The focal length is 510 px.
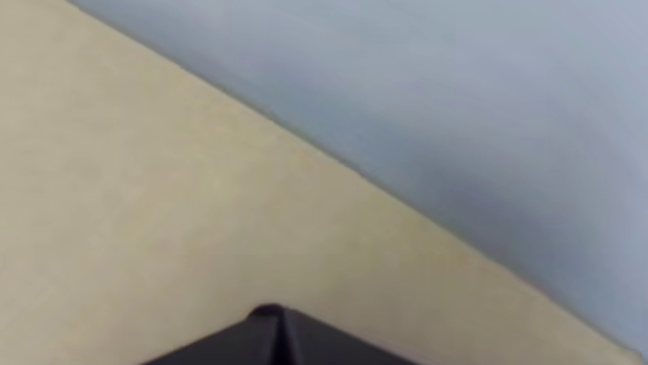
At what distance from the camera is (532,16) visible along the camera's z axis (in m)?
0.197

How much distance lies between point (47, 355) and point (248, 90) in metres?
0.181

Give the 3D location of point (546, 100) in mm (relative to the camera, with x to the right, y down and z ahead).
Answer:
(109, -40, 229)

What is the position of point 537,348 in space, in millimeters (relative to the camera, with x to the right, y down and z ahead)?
(133, 101, 281)

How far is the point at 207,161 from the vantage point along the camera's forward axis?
248 millimetres

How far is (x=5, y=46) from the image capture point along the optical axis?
0.750 feet

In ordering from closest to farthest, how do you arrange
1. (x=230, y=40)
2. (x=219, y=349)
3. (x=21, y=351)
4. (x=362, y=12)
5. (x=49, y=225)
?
(x=219, y=349) < (x=21, y=351) < (x=49, y=225) < (x=362, y=12) < (x=230, y=40)

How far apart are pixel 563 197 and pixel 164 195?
0.727 feet

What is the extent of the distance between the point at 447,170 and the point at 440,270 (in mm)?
59

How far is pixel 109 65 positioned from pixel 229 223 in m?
0.108

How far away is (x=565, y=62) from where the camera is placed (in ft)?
0.685

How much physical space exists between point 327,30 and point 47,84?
0.147m

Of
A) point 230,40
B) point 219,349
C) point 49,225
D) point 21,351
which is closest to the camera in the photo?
point 219,349

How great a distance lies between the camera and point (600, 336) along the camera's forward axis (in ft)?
1.009

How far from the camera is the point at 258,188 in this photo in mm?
253

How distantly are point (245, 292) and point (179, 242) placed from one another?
1.52 inches

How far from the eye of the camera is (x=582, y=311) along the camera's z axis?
34.1 cm

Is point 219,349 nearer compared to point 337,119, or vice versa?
point 219,349

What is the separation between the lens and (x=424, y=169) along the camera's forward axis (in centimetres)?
29.6

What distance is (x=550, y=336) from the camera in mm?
289

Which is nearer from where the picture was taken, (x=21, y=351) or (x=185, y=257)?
(x=21, y=351)

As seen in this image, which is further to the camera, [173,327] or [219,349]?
[173,327]

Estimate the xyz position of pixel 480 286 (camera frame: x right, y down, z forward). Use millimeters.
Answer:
(92, 60, 282)
